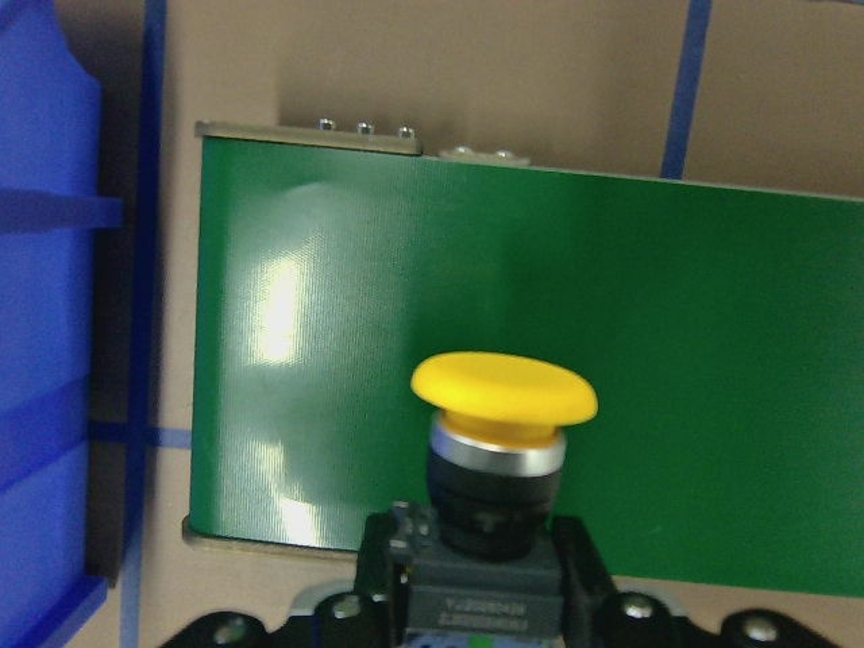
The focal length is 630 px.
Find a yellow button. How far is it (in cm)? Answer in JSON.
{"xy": [502, 398], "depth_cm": 14.1}
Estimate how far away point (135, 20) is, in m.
0.280
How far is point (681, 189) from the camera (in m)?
0.225
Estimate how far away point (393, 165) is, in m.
0.223
